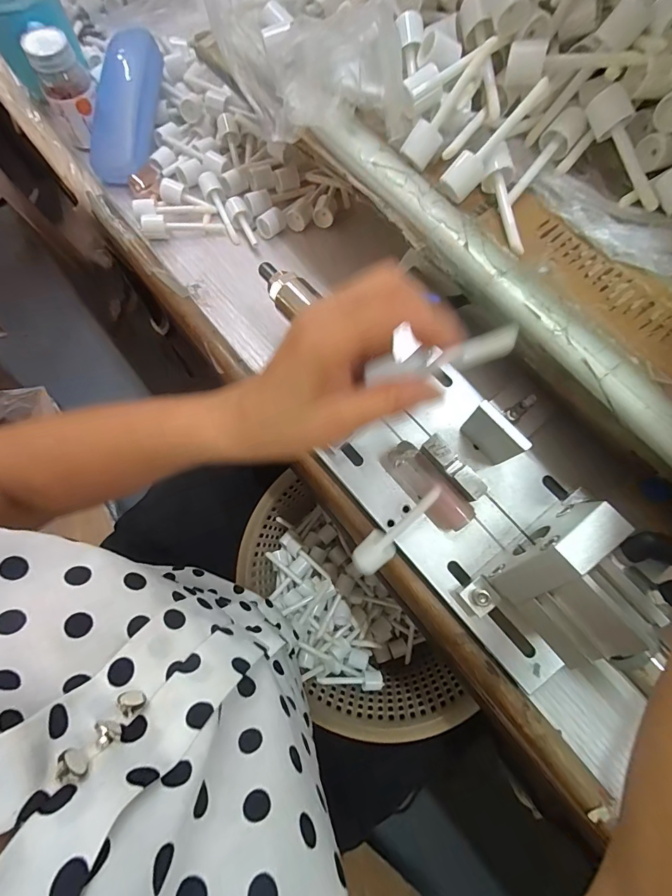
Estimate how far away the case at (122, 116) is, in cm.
40.6
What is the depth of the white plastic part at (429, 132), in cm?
25.8
